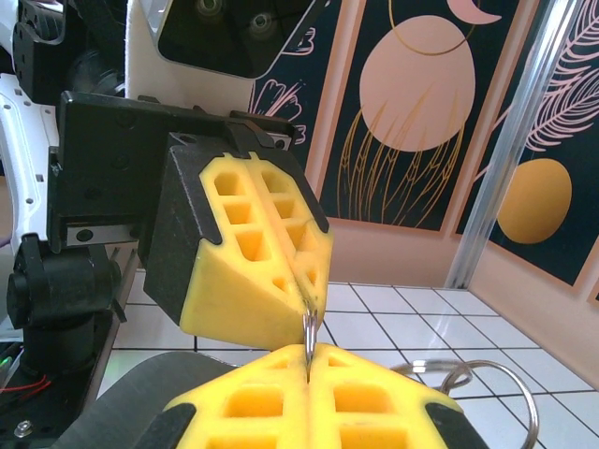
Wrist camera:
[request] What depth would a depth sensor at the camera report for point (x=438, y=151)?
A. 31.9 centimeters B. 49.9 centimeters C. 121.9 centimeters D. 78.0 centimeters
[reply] D
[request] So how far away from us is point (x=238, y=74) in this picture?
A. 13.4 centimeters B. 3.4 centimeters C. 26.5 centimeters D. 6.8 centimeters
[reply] A
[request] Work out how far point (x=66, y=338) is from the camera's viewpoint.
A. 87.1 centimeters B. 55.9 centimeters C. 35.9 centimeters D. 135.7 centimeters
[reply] C
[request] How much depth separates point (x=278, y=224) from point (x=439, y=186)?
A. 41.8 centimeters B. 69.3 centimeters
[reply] B
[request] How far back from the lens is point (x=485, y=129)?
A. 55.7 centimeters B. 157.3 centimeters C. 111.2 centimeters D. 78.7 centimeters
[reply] D
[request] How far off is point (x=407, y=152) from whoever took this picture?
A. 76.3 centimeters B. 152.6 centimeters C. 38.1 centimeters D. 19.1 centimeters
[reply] A
